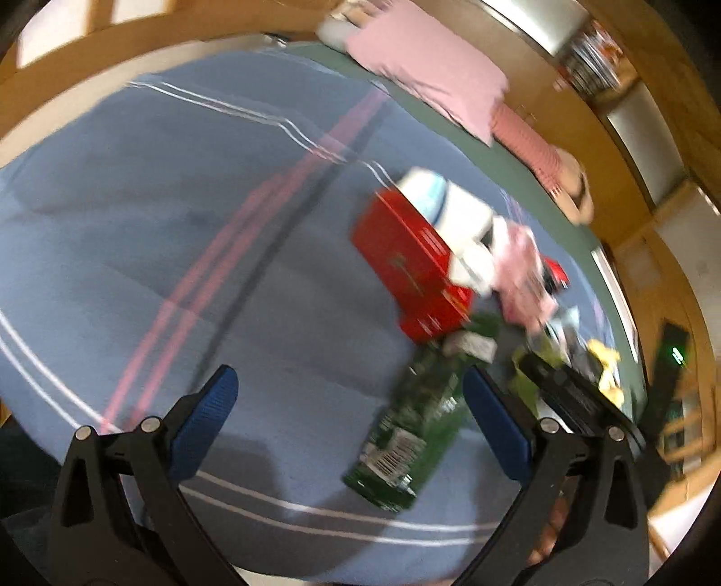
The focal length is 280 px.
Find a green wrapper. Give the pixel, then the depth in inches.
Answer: (x=408, y=432), 5 inches
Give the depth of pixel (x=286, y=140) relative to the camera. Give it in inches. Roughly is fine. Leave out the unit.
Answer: 10
